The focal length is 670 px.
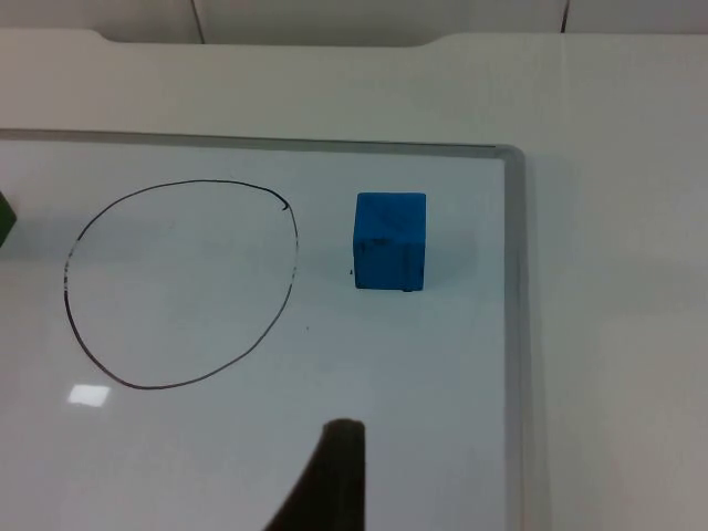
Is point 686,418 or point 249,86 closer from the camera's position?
point 686,418

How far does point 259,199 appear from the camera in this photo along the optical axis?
21.51 inches

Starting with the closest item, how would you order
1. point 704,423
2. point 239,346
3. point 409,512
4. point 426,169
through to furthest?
point 409,512
point 704,423
point 239,346
point 426,169

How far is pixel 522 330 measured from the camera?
17.53 inches

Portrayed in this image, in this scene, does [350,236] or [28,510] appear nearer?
[28,510]

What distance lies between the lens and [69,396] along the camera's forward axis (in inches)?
17.23

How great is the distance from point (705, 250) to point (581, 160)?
0.123 meters

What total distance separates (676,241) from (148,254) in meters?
0.388

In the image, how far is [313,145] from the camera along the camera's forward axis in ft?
1.927

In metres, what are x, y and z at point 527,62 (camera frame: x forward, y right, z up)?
(0.654, 0.168, 0.214)

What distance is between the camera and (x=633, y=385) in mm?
416

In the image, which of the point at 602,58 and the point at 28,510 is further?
the point at 602,58

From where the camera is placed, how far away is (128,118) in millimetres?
640

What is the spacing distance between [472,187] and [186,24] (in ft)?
1.372

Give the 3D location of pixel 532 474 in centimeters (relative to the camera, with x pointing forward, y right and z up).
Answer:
(38.1, 10.1, -10.7)

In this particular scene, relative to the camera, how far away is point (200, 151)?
23.38 inches

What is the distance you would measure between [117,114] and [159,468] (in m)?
0.381

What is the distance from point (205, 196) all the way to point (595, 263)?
0.308 metres

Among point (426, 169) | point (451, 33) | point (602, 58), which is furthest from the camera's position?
point (451, 33)

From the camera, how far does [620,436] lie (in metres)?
0.394

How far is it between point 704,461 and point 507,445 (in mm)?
108

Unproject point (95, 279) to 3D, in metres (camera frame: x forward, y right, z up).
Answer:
(0.503, -0.190, 0.004)

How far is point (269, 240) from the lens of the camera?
1.692 feet
